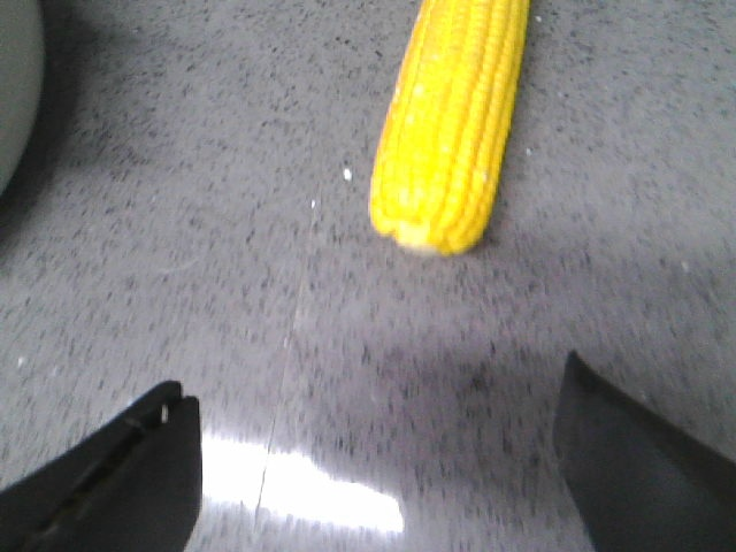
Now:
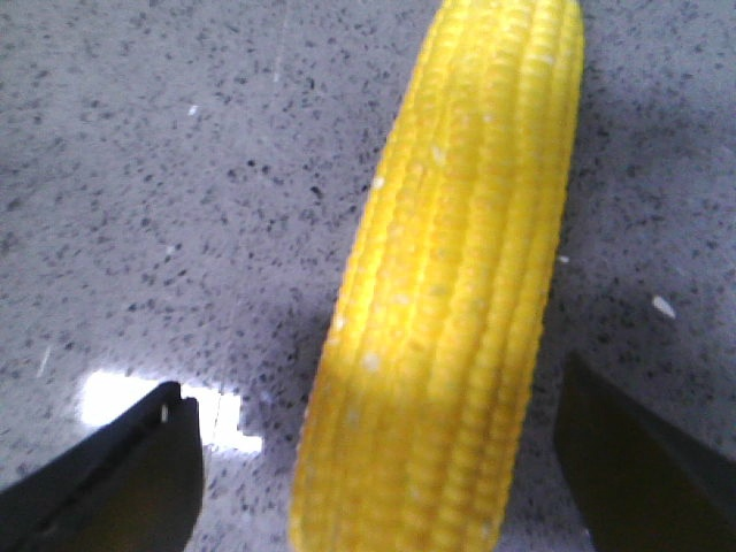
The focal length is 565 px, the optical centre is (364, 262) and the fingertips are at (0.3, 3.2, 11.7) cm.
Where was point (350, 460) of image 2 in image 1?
[408, 139]
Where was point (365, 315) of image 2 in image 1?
[414, 73]
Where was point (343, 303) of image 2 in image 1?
[401, 75]
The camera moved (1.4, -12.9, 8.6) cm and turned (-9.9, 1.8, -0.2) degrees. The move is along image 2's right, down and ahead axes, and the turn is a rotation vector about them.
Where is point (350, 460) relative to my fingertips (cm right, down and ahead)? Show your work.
In image 1: (408, 139)
Lens distortion: small
With the camera's turn undone = (408, 139) rotated by (9.9, -1.8, 0.2) degrees = (393, 32)
Disparity in y = 32 - 460 = -428 px
Pixels from centre = 32 - 262 = -230 px
Depth = (focal length * move down - pixels from centre * move ahead) / disparity = (565 * (-12.9) - (-230) * 8.6) / (-428) = (-7288.5 - (-1978)) / (-428) = -5310.5 / (-428) = 12.4 cm
Right of the camera = (x - centre x) * depth / focal length = (350 - 364) * 12.4 / 565 = -0.3 cm
Down from the camera = (y - centre y) * depth / focal length = (460 - 262) * 12.4 / 565 = 4.3 cm
From the fingertips = (right, down, depth) - fingertips = (-0.3, 4.3, 12.4) - (0.3, 3.2, 11.7) = (-0.6, 1.1, 0.7) cm
Between the fingers? maybe
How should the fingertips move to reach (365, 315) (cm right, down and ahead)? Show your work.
In image 1: (414, 73)
Lens distortion: small
With the camera's turn undone = (414, 73) rotated by (9.9, -1.8, 0.2) degrees = (400, -43)
Disparity in y = -43 - 315 = -358 px
Pixels from centre = -43 - 262 = -305 px
Depth = (focal length * move down - pixels from centre * move ahead) / disparity = (565 * (-12.9) - (-305) * 8.6) / (-358) = (-7288.5 - (-2623)) / (-358) = -4665.5 / (-358) = 13.0 cm
Right of the camera = (x - centre x) * depth / focal length = (365 - 364) * 13.0 / 565 = 0.0 cm
Down from the camera = (y - centre y) * depth / focal length = (315 - 262) * 13.0 / 565 = 1.2 cm
From the fingertips = (right, down, depth) - fingertips = (0.0, 1.2, 13.0) - (0.3, 3.2, 11.7) = (-0.3, -2.0, 1.3) cm
Between the fingers? no
